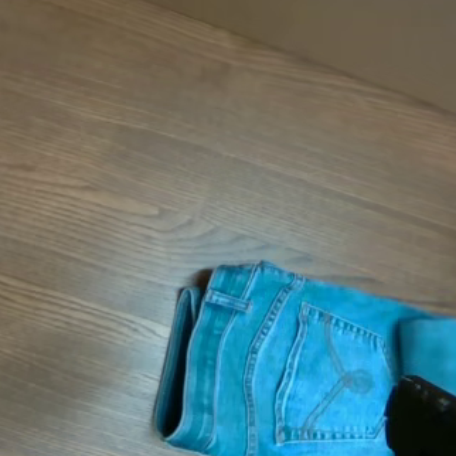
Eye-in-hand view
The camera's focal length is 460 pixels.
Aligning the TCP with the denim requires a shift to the right.
